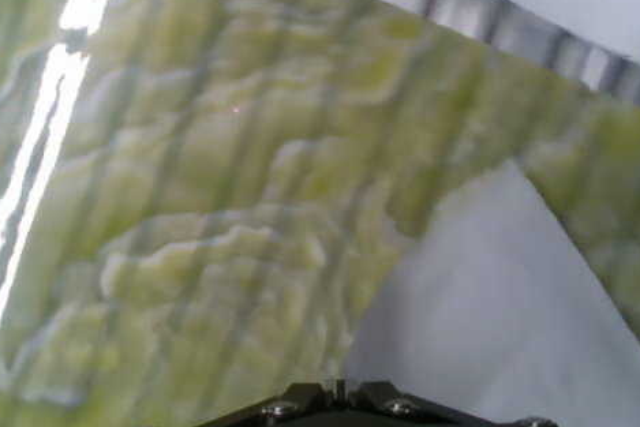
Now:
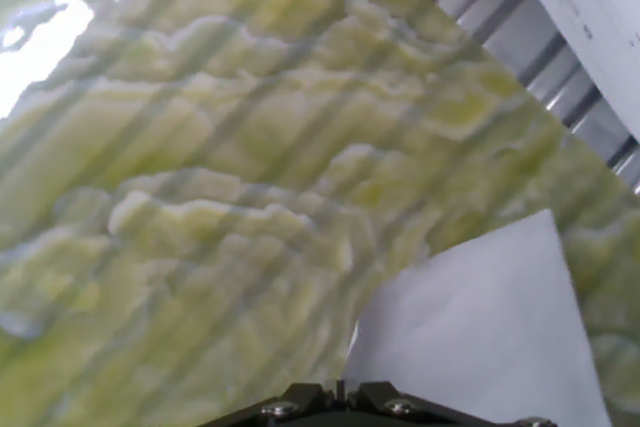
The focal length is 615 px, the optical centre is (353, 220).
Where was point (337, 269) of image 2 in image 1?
[313, 266]
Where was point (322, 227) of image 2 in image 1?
[285, 232]
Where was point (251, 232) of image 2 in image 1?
[224, 258]
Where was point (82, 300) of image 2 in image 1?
[106, 361]
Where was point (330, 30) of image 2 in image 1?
[224, 41]
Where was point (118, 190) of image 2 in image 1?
[97, 258]
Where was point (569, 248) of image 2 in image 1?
[534, 170]
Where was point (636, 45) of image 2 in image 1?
out of view
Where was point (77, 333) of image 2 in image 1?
[112, 389]
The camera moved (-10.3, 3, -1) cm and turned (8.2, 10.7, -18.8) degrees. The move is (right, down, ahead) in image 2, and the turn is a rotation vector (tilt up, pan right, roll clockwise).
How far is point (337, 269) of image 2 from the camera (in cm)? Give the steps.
Match in image 1: (313, 266)
Lens distortion: small
With the camera's turn undone = (313, 266) rotated by (-8.2, -10.7, 18.8) degrees = (166, 322)
Shift in x = 166 - 337 = -171 px
Pixels from centre = 166 - 353 = -187 px
Depth = (focal length * move right - pixels from centre * move ahead) / shift = (615 * (-10.3) - (-187) * (-1)) / (-171) = (-6334.5 - 187) / (-171) = -6521.5 / (-171) = 38.1 cm
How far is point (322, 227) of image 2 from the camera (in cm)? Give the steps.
Match in image 1: (285, 232)
Lens distortion: small
With the camera's turn undone = (285, 232) rotated by (-8.2, -10.7, 18.8) degrees = (150, 279)
Shift in x = 150 - 322 = -172 px
Pixels from centre = 150 - 353 = -203 px
Depth = (focal length * move right - pixels from centre * move ahead) / shift = (615 * (-10.3) - (-203) * (-1)) / (-172) = (-6334.5 - 203) / (-172) = -6537.5 / (-172) = 38.0 cm
